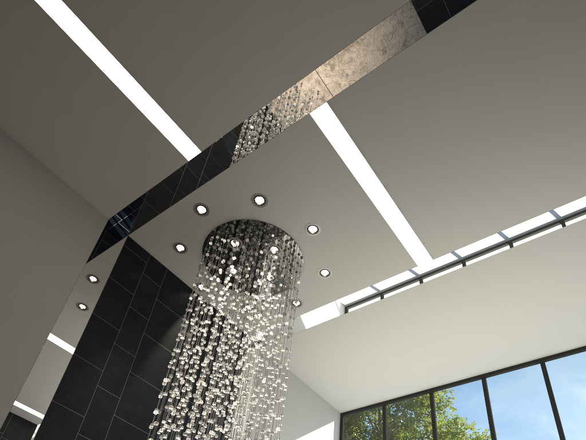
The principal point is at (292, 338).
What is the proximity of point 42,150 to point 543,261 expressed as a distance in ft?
19.2

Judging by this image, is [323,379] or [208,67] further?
[323,379]

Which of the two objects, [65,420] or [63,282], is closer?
[65,420]

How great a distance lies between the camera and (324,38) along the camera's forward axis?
421cm

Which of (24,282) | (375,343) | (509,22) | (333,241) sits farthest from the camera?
(375,343)

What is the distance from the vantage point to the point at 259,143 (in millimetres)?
5036

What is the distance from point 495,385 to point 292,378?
10.4ft

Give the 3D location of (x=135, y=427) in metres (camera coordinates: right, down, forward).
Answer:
(-1.71, 0.97, 5.38)

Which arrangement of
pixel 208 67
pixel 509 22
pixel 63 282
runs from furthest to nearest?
pixel 63 282 → pixel 208 67 → pixel 509 22

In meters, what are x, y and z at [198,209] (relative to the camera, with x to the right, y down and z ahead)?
(-1.11, -1.52, 5.80)

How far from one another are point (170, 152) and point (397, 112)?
2352mm

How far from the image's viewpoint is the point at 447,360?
298 inches

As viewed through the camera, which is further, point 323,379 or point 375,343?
point 323,379

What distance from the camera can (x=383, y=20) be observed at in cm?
407

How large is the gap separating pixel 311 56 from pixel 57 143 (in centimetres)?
285

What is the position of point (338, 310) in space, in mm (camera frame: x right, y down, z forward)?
(637, -390, 6909)

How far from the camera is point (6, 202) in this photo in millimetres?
4975

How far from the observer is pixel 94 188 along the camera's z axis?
5.67 m

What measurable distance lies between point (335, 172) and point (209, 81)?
1510 mm

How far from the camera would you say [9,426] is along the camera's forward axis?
170 inches

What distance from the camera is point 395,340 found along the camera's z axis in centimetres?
730

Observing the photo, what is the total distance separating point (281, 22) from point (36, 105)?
262 centimetres

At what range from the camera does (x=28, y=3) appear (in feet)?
13.9
